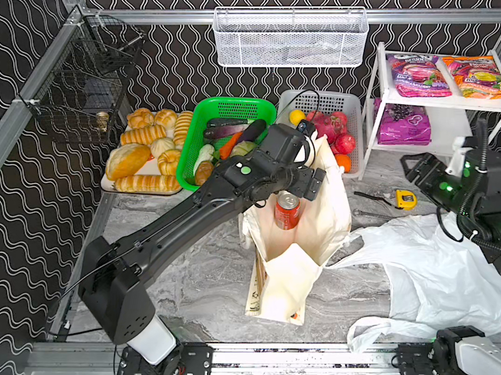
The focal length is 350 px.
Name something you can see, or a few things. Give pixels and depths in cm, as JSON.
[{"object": "purple candy bag top shelf", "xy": [416, 76], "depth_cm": 81.0}, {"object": "yellow tape measure", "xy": [405, 200], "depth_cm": 100.0}, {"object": "white bread tray", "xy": [151, 168], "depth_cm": 109.7}, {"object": "purple eggplant", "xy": [254, 128], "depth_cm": 115.6}, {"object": "orange candy bag", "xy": [477, 77], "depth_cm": 81.2}, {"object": "long striped bread front", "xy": [127, 184], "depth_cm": 102.0}]
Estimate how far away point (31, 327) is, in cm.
77.8
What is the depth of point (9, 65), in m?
0.71
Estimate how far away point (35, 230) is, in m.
0.79
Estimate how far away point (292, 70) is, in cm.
112.5
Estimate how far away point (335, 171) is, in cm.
77.3
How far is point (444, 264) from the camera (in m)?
0.88
